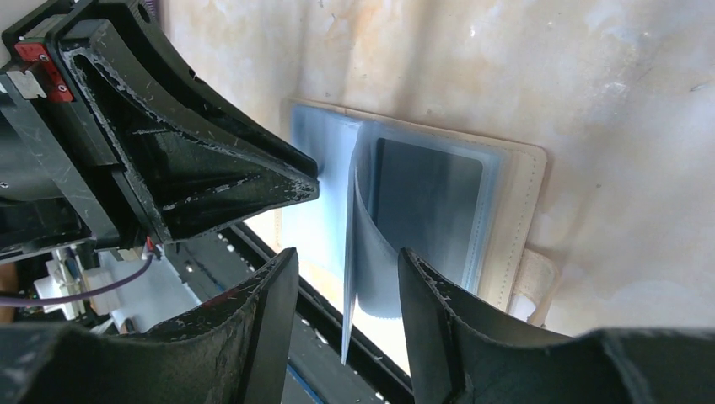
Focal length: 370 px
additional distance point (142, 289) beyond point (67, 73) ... 18 inches.
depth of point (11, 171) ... 6 inches.
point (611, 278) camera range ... 5 inches.
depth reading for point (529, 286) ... 6 inches.
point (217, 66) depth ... 11 inches.
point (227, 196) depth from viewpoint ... 7 inches.
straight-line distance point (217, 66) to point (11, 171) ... 6 inches.
